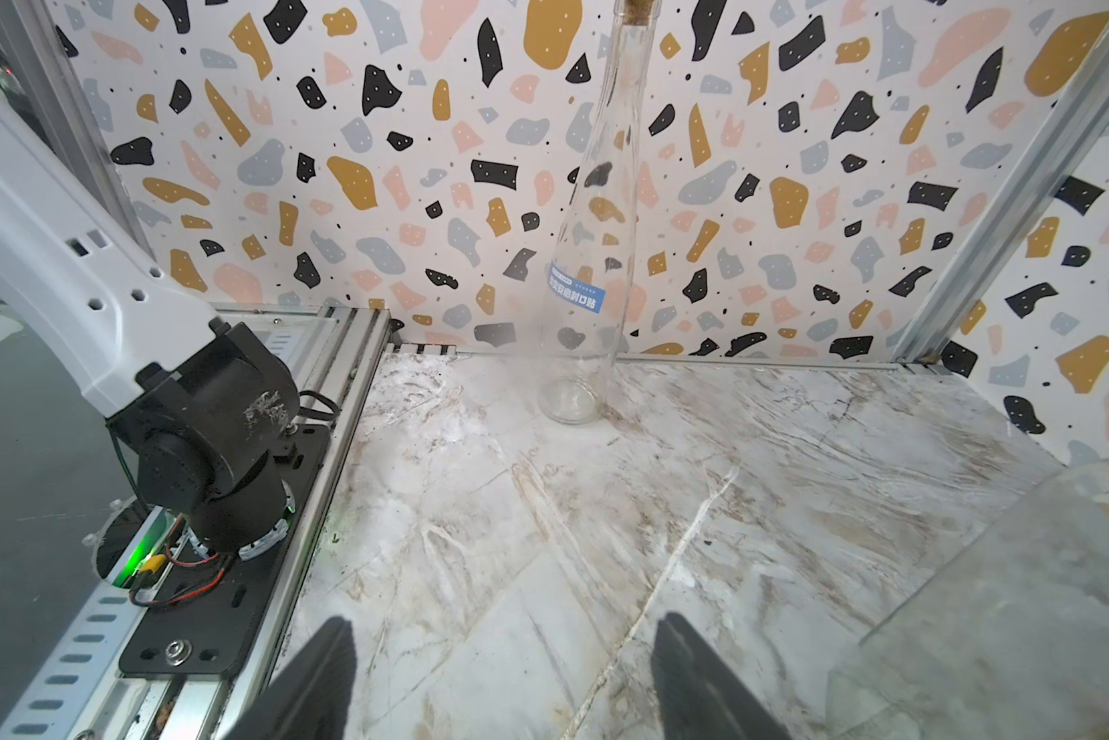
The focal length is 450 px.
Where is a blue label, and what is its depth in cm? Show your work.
Pixel: (575, 291)
Endpoints: (549, 277), (601, 303)
Size in the image = √((601 - 549)² + (303 - 277)²) = 58 px
True size ≈ 4.9 cm
Distance = focal length · true size / size in the image = 450 · 4.9 / 58 = 38.0 cm
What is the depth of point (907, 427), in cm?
47.3
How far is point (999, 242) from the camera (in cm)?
51.4
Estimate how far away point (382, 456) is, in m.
0.41
